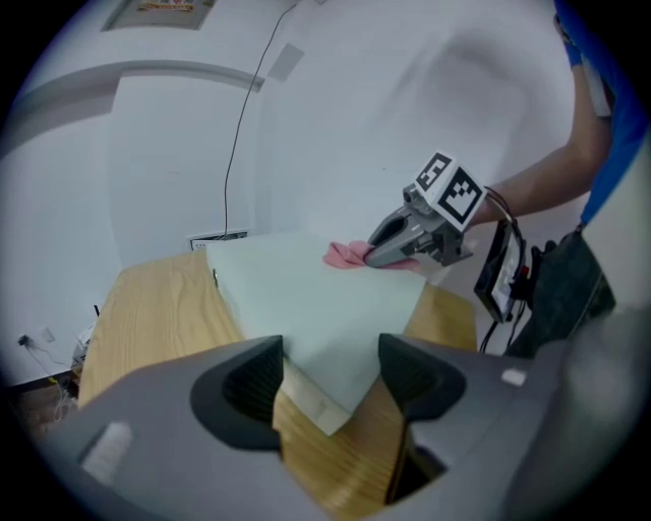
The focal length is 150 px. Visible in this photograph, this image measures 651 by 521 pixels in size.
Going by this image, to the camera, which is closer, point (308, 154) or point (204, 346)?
point (204, 346)

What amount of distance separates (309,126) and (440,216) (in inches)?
23.07

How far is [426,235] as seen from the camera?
0.186m

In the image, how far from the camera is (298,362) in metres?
0.092

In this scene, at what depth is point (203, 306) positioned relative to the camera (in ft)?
0.625

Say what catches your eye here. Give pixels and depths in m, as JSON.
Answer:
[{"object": "pink cloth", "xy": [346, 255], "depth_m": 0.244}, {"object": "pale green board", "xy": [306, 296], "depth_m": 0.158}]

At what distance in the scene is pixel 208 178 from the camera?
524mm

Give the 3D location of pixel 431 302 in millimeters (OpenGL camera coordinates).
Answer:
(208, -86, -267)

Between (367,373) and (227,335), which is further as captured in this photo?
(227,335)

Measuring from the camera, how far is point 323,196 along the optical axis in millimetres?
514

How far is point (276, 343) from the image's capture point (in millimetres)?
79

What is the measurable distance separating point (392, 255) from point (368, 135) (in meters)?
0.367

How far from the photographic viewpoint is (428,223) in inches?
6.87

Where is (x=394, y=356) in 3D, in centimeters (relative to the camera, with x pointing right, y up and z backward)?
(3.7, -5.4, -7.4)

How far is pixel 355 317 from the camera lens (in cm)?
11.8

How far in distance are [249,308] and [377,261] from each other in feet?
0.607

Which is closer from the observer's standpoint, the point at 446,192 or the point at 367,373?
the point at 367,373

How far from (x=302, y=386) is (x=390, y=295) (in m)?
0.139
